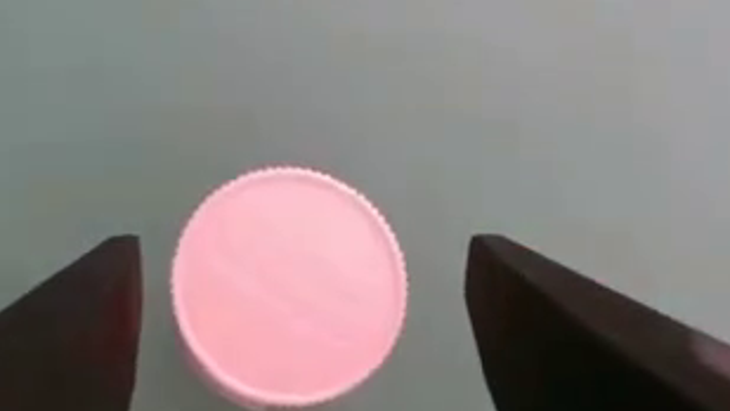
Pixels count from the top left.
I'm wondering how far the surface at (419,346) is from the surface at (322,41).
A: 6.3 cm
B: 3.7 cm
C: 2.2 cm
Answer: A
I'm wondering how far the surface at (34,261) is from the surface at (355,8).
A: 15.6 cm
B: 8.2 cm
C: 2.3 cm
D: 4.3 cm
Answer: B
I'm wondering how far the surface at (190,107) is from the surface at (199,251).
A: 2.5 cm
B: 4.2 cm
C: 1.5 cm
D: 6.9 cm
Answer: D
